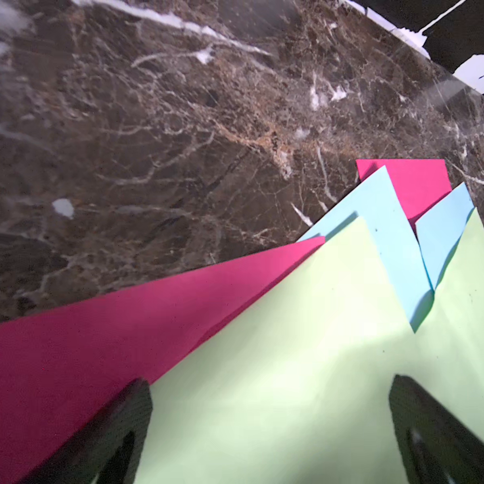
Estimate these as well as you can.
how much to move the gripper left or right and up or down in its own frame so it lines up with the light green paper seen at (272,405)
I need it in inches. Aligning the claw with the light green paper seen at (272,405) in the end effector's frame takes 0.1 inches right and 1.2 inches down.
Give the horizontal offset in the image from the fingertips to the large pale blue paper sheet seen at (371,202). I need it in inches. Approximately 3.0 inches right.
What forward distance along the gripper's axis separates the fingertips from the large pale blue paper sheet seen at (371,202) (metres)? About 0.122 metres along the axis.
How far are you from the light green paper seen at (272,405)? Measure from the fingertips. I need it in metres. The light green paper seen at (272,405) is 0.034 metres away.
